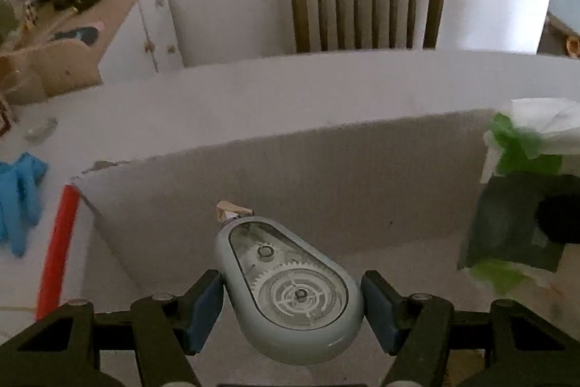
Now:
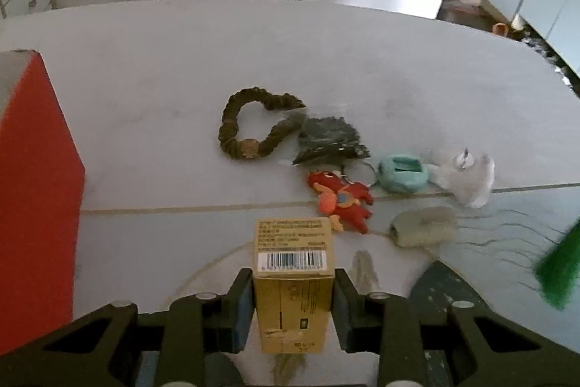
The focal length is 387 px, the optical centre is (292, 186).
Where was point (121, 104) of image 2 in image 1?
hidden
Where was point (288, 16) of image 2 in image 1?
[533, 70]
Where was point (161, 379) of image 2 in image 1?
on the gripper
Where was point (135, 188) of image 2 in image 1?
hidden
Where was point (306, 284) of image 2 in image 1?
out of view
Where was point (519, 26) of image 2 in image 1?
out of view
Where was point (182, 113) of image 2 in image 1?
hidden
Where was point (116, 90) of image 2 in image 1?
hidden
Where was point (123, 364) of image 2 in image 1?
on the gripper
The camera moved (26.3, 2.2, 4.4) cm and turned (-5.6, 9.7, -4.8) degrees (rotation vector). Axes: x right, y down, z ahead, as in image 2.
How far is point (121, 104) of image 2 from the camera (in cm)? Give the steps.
In image 1: hidden, so can't triangulate
Estimated depth ≈ 30.0 cm
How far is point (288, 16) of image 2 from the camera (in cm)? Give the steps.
In image 1: (533, 70)
Lens distortion: too large to triangulate
Estimated depth ≈ 41.2 cm
